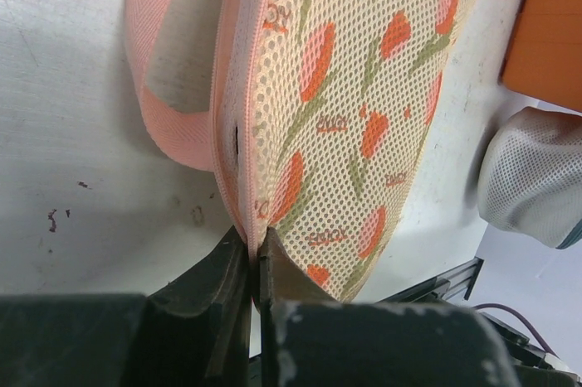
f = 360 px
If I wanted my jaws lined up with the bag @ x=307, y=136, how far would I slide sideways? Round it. 2 cm to the right
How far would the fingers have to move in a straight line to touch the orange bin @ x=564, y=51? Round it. approx. 40 cm
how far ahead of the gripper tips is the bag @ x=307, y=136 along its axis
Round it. approx. 3 cm
